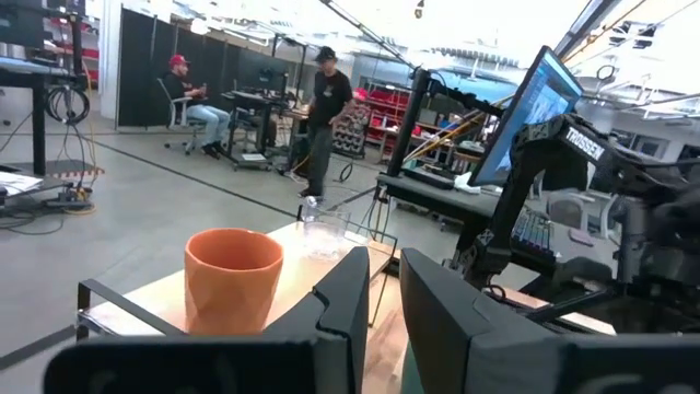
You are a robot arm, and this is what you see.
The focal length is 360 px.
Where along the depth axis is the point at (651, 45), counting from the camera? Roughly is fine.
I'd say 4.2 m.

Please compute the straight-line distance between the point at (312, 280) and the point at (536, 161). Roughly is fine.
It comes to 0.5 m.

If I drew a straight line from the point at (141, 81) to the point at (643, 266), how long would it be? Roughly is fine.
5.4 m

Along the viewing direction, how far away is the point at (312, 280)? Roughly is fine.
0.5 m.

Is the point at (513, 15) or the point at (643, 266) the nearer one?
The point at (643, 266) is nearer the lens.

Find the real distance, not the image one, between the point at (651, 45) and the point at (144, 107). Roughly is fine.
Estimated: 6.4 m.

